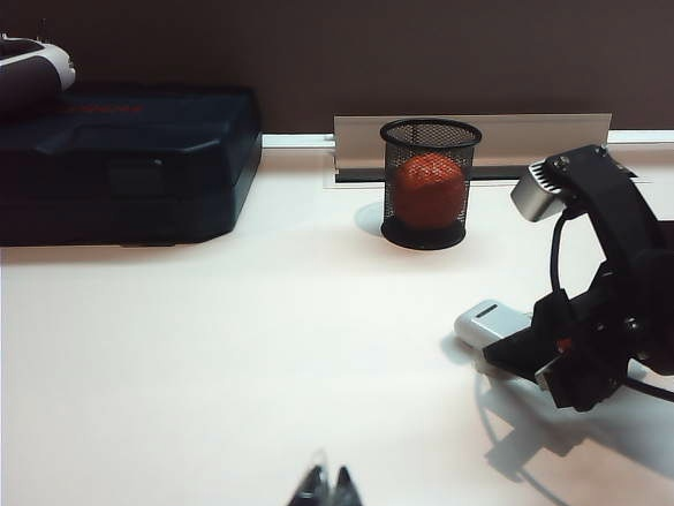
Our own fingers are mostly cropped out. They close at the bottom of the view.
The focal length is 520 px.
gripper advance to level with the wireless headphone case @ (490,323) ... 228 mm
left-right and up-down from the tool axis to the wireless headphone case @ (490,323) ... 82 mm right, 117 mm down
